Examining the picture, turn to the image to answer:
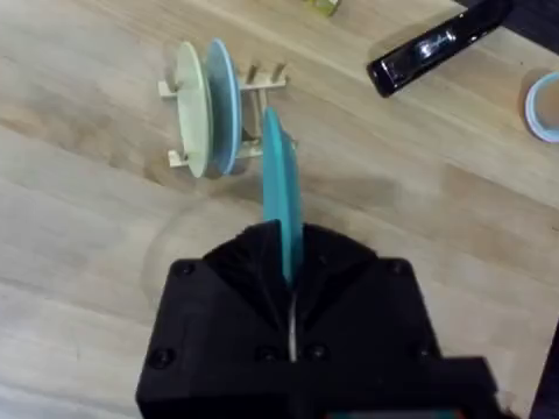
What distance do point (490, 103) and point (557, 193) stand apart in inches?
5.60

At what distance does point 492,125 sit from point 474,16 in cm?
12.6

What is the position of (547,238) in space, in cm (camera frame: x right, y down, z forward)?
(32.9, 3.5, 51.7)

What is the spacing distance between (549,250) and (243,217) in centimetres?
37.7

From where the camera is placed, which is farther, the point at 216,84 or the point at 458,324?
the point at 458,324

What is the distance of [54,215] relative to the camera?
1.345 feet

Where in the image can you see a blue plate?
(281,191)

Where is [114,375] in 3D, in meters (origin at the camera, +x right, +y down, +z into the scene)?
(-0.161, 0.163, 0.422)

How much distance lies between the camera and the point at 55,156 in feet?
1.343

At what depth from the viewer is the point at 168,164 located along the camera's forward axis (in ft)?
1.410

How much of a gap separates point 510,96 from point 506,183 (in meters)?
0.105

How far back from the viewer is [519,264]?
509mm

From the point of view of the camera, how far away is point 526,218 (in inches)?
20.09

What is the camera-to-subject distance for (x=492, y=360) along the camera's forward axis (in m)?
0.505

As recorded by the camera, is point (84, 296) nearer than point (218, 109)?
No

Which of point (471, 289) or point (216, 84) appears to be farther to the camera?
point (471, 289)

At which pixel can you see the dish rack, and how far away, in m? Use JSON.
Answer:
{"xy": [224, 111], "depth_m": 0.346}

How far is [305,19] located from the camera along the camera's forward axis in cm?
45.5

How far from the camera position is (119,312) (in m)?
0.422
